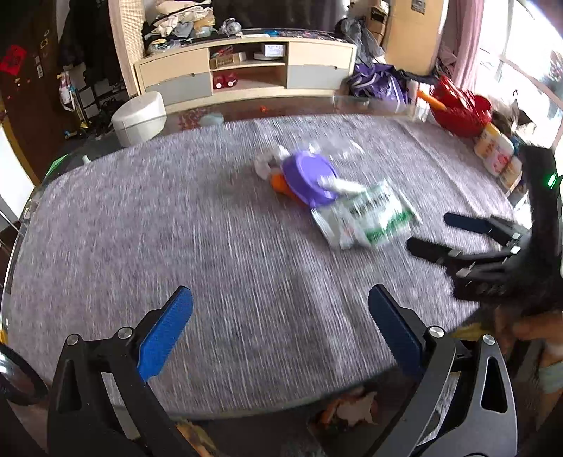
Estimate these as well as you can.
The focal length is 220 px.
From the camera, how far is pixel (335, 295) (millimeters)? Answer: 179
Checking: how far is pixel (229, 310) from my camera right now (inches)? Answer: 6.6
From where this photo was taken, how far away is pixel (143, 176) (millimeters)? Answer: 261
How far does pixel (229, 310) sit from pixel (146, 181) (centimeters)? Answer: 21.3
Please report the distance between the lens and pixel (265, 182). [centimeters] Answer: 25.5
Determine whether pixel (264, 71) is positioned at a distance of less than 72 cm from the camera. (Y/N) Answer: N
